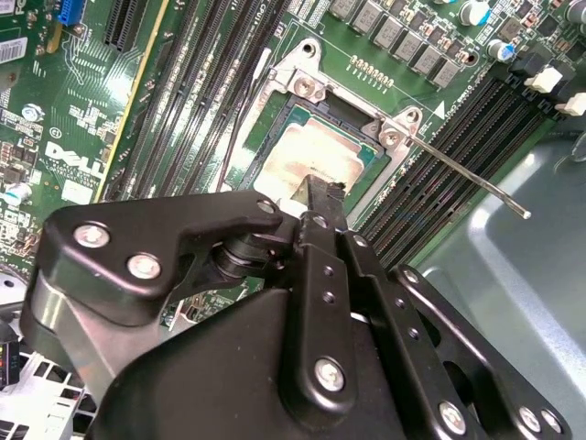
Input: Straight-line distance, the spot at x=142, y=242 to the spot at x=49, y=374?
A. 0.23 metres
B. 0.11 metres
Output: A
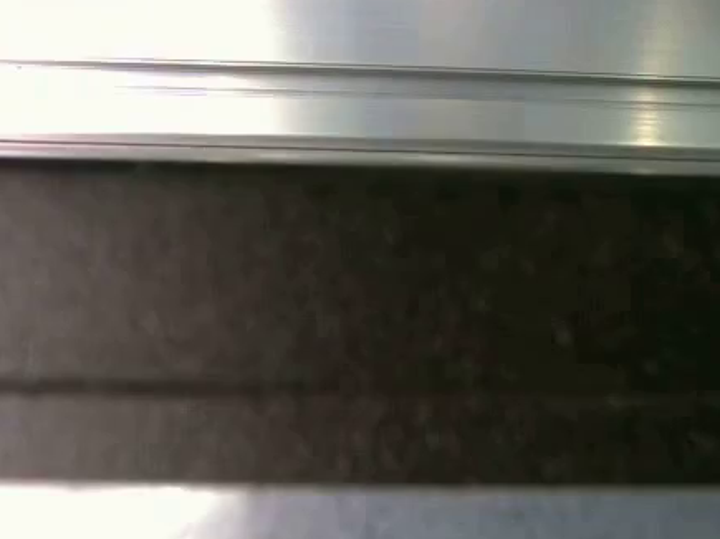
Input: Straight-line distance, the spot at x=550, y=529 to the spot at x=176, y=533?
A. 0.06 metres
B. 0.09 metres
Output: B
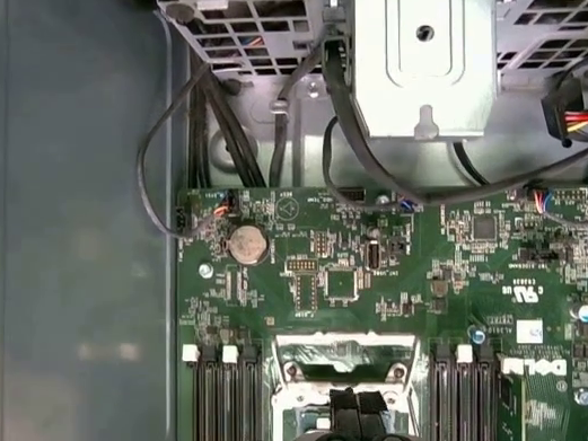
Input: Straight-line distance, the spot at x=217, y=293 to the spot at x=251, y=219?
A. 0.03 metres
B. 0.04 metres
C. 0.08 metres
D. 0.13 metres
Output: B
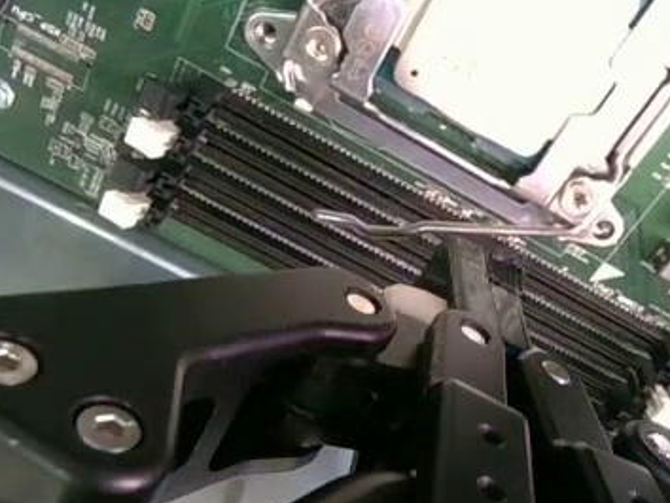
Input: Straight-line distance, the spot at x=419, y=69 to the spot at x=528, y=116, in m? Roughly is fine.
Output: 0.03 metres
